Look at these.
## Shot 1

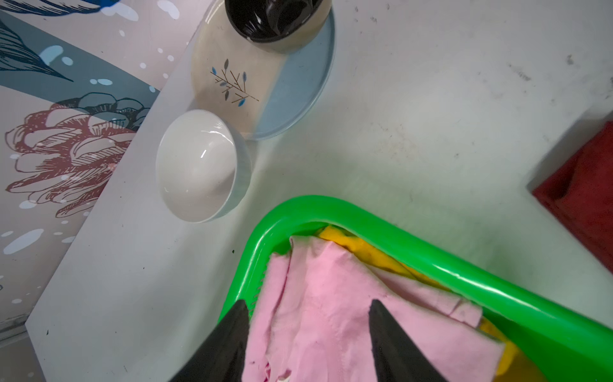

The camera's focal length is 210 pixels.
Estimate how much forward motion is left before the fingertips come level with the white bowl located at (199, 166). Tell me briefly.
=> 21.1 centimeters in the pointing direction.
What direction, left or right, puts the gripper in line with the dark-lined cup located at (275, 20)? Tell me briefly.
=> Left, I think.
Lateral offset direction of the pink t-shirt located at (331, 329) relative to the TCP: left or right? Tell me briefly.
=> Right.
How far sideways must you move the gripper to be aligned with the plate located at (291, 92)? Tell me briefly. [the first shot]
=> Probably 2.2 centimeters left.
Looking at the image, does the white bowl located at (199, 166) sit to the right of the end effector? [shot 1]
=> No
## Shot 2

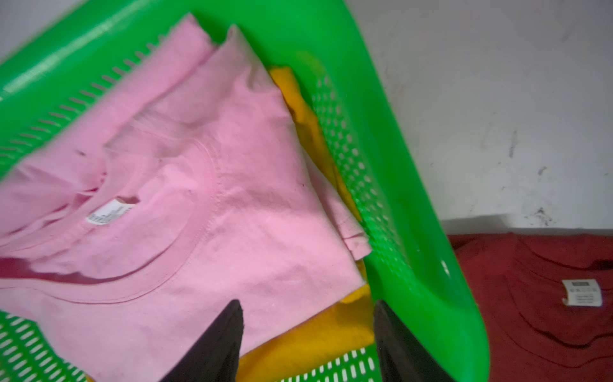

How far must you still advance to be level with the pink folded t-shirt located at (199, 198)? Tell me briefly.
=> 7.4 centimeters or so.
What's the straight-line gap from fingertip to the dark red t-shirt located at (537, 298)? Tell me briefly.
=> About 22.6 centimeters straight-line.
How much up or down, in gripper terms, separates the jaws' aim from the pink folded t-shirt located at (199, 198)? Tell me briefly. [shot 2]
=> Go 1.2 centimeters up.
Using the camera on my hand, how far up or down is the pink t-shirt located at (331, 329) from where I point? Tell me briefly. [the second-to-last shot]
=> 11.4 centimeters down in the wrist view.
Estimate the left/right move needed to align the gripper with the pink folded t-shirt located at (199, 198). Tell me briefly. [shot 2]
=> Maybe 8.0 centimeters left.
